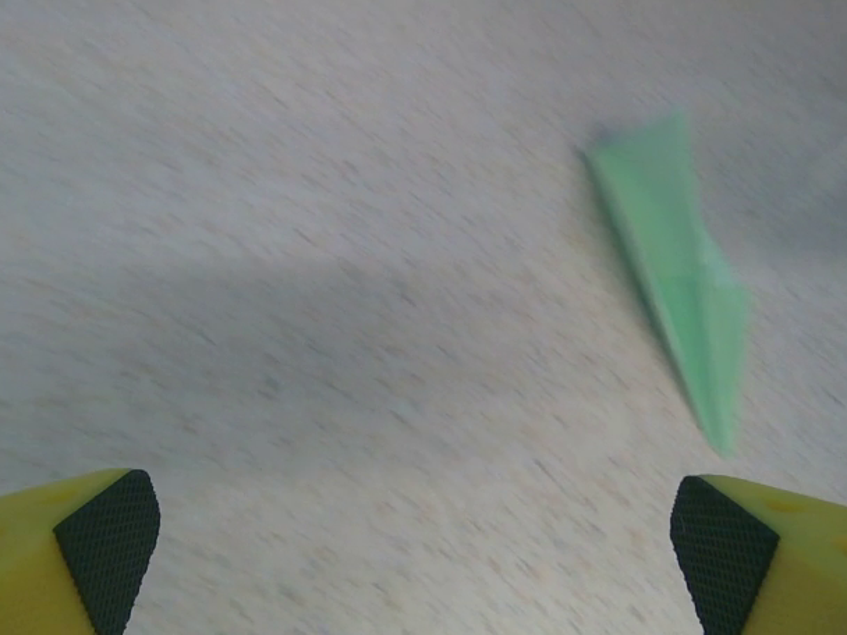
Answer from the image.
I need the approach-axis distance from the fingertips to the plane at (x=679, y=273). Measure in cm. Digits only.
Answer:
23.9
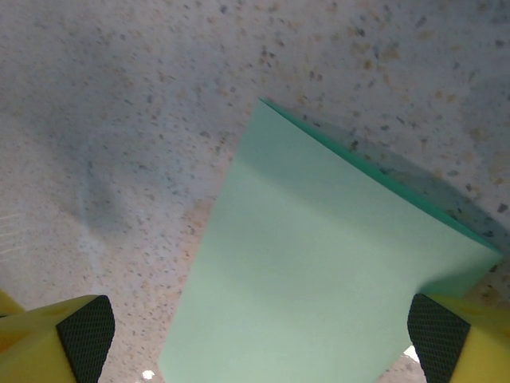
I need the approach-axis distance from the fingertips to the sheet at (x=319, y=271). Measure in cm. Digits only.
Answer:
2.7
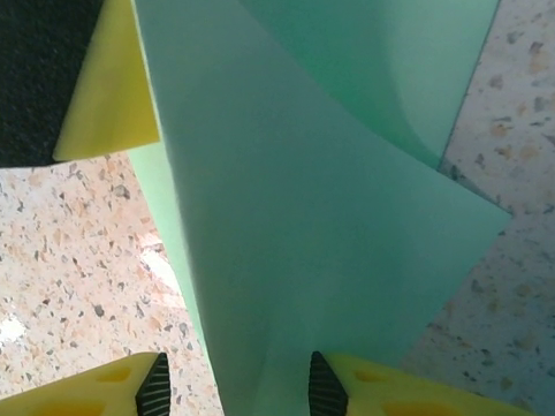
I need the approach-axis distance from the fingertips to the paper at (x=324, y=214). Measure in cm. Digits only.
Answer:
1.0
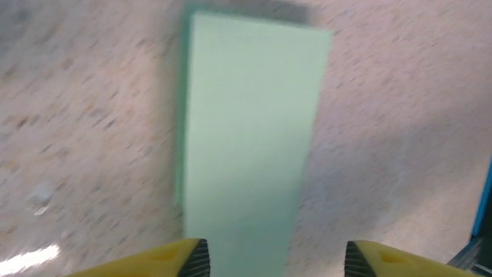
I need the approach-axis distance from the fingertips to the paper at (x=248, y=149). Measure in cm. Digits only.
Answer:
10.2
